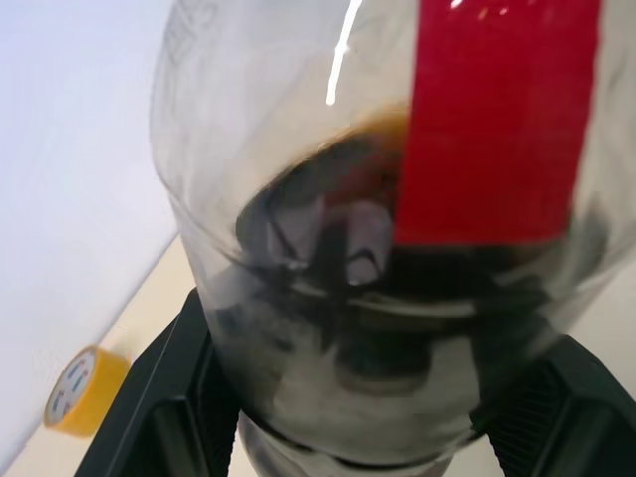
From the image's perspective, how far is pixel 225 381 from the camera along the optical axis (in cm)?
6.7

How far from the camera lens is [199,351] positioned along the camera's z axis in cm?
6.5

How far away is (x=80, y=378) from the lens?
0.456 metres

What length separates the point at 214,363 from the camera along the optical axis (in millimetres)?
66

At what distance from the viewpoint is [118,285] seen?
22.61 inches

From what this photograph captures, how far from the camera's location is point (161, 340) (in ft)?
0.227

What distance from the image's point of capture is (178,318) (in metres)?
0.072

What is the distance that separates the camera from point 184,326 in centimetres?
7.1
